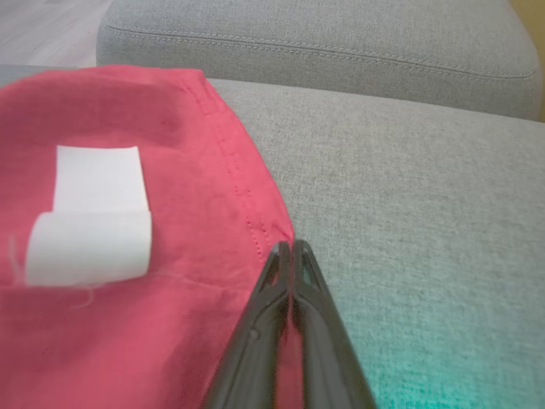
1. Tell me the distance between the camera and pixel (538, 124). Measure in m. Leave out the unit.
0.185
2. Which is farther away in this picture, pixel (428, 57) or pixel (1, 16)?
pixel (1, 16)
3. camera to the red hem at (241, 187) distance pls
Measure in m. Leave out the unit.
0.118
4. Work out how far pixel (286, 163) is from the camera's viewpoint. Measure in m. Leave out the unit.
0.132
